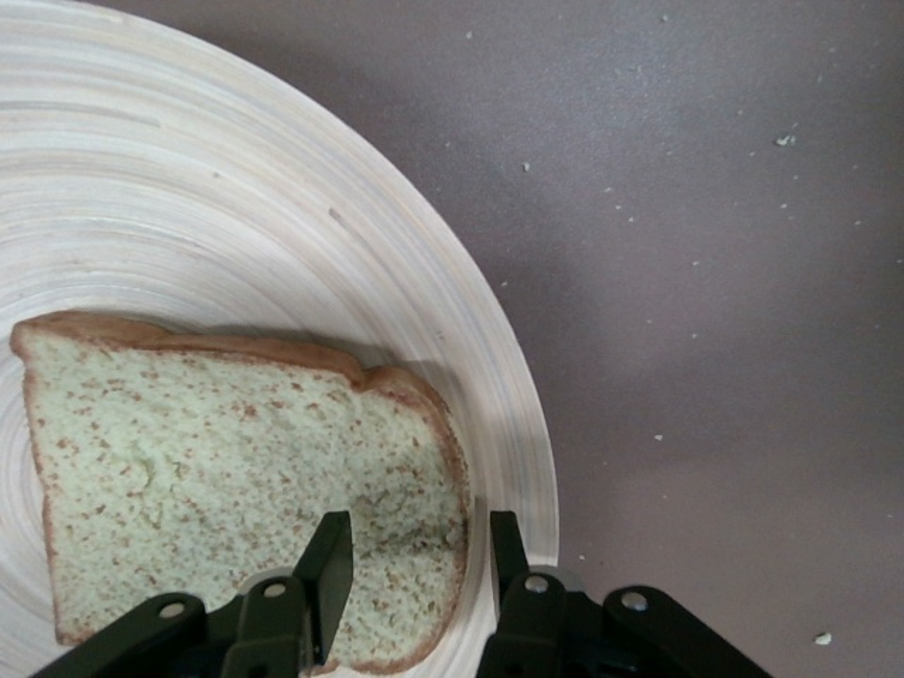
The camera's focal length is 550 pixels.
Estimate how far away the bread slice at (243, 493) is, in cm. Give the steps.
Real size ≈ 13.9 cm
Edge pixels: (38, 474), (468, 515)
Size in pixels = √((468 - 38)² + (515 - 474)²) = 432 px
Distance from the camera = focal length × real size / size in pixels = 550 × 13.9 / 432 = 17.7 cm
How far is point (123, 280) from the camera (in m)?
0.172
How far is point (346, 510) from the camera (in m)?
0.159
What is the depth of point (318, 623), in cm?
12.3
